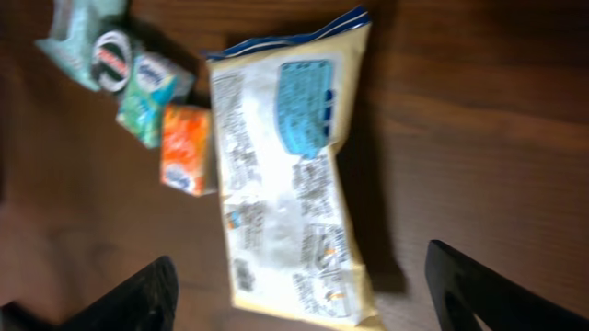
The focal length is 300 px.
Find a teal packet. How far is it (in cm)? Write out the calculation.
Location: (160, 83)
Edges: (130, 131), (170, 60)
Span in the image = sqrt((170 - 130)^2 + (131 - 60)^2) = 81 px
Actual span ≈ 7.5 cm
Distance = focal length * actual span / span in the image = 300 * 7.5 / 81 = 27.8 cm
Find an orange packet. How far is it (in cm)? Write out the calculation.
Location: (187, 169)
Edges: (186, 192), (190, 105)
Span in the image = sqrt((190 - 186)^2 + (192 - 105)^2) = 87 px
Actual span ≈ 7.4 cm
Distance = focal length * actual span / span in the image = 300 * 7.4 / 87 = 25.5 cm
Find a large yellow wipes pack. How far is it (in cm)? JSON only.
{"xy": [285, 77], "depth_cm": 18.2}
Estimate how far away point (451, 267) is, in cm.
7.9
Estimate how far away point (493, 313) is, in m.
0.064
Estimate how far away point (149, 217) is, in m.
0.329
